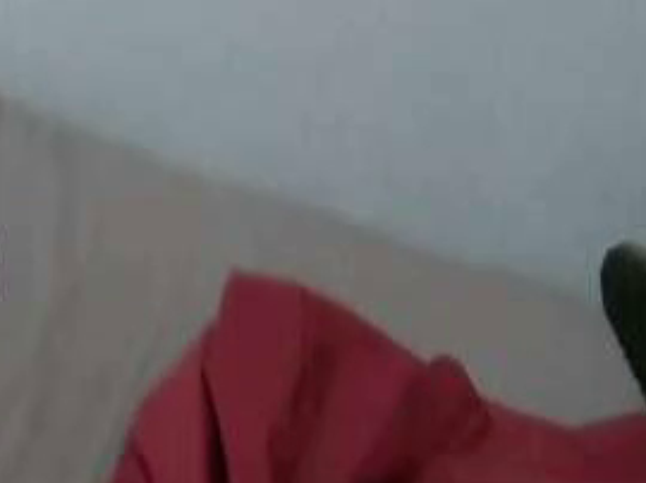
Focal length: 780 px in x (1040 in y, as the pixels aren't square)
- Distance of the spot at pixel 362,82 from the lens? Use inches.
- 24 inches
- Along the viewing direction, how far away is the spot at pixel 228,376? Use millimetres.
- 356 millimetres
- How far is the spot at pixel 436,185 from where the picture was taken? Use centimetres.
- 64 centimetres
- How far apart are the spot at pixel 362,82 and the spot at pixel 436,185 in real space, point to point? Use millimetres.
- 86 millimetres
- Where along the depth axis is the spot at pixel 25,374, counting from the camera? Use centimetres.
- 40 centimetres
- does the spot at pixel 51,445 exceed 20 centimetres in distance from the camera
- yes
